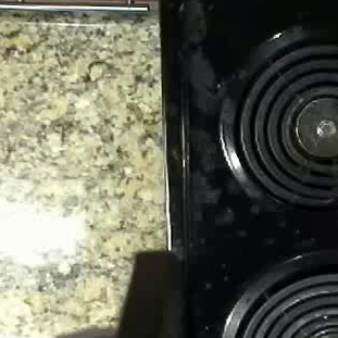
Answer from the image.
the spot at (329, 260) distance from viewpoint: 74.3cm
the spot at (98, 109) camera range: 77.2cm
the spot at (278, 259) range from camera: 74.8cm
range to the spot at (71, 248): 82.2cm
